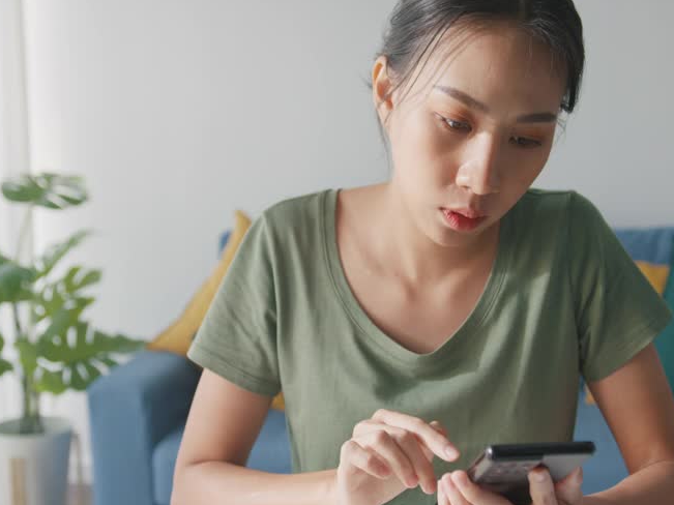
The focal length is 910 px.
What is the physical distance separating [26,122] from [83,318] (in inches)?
25.3

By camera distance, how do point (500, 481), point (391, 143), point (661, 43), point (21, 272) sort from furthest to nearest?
point (661, 43) → point (21, 272) → point (391, 143) → point (500, 481)

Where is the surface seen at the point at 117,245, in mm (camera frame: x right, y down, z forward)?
(-707, -20, 2954)

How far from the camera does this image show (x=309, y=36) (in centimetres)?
284

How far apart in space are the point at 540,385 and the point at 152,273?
206cm

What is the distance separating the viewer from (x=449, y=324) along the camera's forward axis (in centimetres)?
109

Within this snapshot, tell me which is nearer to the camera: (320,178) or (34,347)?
(34,347)

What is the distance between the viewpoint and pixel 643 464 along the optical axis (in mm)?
1014

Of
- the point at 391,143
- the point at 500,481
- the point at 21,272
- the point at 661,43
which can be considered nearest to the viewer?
the point at 500,481

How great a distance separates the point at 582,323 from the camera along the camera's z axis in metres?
1.08

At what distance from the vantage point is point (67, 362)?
2.36 m

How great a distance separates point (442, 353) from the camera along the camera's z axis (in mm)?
1047

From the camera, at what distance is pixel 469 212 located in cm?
96

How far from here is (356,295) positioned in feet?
3.60

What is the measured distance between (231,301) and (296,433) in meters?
0.18

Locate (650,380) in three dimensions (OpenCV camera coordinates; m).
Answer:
(0.36, 0.15, 1.03)

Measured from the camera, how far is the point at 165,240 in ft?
9.64

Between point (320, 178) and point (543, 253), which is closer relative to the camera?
point (543, 253)

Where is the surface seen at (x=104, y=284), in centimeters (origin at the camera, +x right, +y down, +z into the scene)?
(-75, 10, 297)

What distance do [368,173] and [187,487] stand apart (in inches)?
76.2

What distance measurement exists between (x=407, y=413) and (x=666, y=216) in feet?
6.40

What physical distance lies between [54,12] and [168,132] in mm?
513

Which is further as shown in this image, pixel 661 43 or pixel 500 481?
pixel 661 43
